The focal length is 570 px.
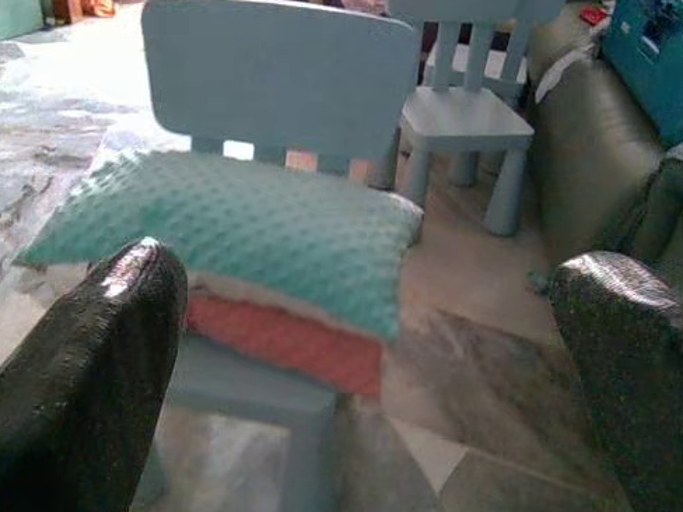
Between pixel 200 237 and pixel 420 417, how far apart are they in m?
0.603

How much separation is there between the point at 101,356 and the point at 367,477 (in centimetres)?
96.5

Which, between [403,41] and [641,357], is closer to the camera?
[641,357]

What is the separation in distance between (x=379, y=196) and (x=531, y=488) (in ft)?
1.902

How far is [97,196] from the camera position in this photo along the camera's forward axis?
68.6cm

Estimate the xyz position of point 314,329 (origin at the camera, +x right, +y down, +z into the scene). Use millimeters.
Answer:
(-32, 85, 674)

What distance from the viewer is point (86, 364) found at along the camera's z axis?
65mm

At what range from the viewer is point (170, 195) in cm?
67.6

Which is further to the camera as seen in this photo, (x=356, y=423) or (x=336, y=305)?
(x=356, y=423)

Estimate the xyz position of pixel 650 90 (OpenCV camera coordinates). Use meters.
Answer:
(0.552, -0.298, 1.026)

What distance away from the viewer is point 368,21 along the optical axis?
0.737m

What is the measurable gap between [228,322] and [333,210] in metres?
0.185

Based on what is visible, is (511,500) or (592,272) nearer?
(592,272)

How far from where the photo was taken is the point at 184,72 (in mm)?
787

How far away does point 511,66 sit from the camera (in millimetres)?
1610

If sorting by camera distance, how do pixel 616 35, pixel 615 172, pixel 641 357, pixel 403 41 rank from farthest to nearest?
1. pixel 616 35
2. pixel 615 172
3. pixel 403 41
4. pixel 641 357

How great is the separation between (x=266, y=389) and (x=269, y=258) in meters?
0.175

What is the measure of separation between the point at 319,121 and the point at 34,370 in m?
0.764

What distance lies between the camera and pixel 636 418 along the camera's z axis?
8.3 centimetres

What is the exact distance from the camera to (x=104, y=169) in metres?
0.749

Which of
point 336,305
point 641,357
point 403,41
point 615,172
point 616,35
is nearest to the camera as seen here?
point 641,357

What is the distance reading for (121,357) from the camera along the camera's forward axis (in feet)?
0.242

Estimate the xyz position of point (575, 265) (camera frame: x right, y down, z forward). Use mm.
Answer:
(40, 1, 99)
